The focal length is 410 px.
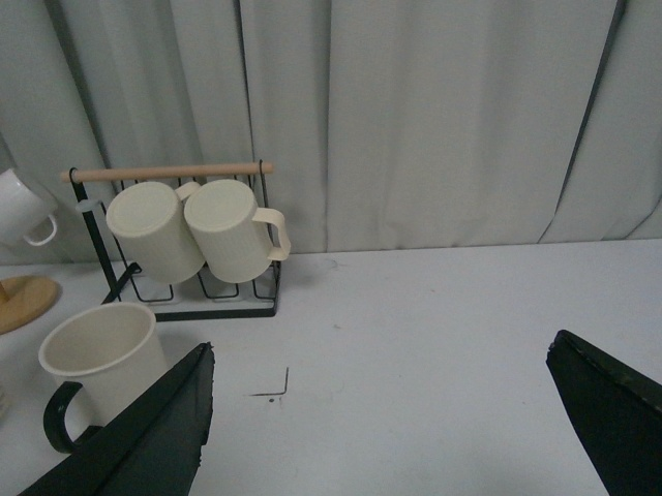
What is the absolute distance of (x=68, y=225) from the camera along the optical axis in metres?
0.596

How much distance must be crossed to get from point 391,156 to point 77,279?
49.1 cm

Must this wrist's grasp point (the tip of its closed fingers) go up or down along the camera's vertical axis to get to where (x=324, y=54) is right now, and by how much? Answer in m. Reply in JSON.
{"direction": "up", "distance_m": 0.250}

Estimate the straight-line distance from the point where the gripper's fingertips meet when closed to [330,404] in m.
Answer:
0.327

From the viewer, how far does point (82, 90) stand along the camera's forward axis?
1.631 feet

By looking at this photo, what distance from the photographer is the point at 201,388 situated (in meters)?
0.091

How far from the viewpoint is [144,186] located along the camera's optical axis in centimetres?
44.1

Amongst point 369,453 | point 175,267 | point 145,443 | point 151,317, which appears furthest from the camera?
point 175,267

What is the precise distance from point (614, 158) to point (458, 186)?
207 mm

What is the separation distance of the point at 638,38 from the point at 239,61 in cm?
45.0

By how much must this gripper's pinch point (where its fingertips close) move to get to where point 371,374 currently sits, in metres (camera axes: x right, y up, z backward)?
(0.034, -0.106, -0.333)

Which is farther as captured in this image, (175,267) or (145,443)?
(175,267)

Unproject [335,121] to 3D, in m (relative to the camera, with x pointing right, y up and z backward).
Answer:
(0.005, 0.161, -0.502)

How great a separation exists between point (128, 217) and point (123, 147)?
16.3 cm

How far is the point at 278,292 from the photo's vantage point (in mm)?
547

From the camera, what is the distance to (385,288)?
1.852 feet

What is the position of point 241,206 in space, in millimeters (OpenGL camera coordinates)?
(-94, 49, -427)

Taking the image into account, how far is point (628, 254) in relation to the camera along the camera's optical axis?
2.050ft

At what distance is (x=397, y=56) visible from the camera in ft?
1.535

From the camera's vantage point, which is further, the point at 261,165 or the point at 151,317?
the point at 261,165

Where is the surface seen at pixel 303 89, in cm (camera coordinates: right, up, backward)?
(-3.3, 19.4, -48.6)

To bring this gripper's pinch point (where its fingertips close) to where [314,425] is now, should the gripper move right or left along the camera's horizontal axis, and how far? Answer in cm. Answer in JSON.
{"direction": "left", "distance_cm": 2.4}

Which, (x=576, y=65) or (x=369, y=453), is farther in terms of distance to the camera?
(x=576, y=65)

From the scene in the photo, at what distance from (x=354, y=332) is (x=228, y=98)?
314mm

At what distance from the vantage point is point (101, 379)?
13.12 inches

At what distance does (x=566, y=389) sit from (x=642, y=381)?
1.8 cm

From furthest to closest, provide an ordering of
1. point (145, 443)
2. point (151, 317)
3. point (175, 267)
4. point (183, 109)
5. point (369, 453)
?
1. point (183, 109)
2. point (175, 267)
3. point (151, 317)
4. point (369, 453)
5. point (145, 443)
